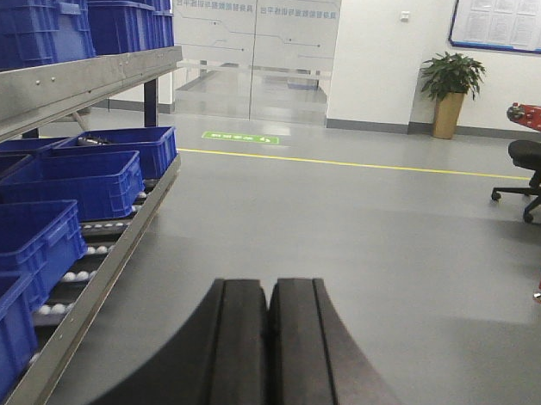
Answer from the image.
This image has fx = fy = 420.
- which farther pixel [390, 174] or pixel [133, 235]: Pixel [390, 174].
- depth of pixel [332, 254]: 2.1 meters.
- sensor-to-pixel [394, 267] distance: 2.0 meters.
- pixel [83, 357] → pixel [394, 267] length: 1.4 meters.
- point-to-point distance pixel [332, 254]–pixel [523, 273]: 0.9 meters.
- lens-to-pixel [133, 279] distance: 1.8 meters.
